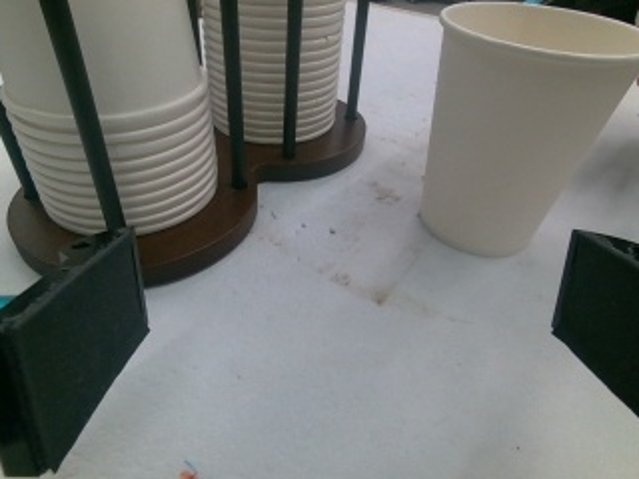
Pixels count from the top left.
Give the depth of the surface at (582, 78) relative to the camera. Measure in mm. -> 140 mm from the camera.
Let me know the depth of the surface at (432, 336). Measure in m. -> The surface at (432, 336) sits about 0.159 m away.
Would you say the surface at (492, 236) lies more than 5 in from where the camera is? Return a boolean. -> True
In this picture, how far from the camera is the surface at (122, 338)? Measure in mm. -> I'd say 84 mm.
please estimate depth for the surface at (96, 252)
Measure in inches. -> Depth: 3.0 in.
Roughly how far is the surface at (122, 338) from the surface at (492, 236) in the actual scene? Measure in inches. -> roughly 6.2 in
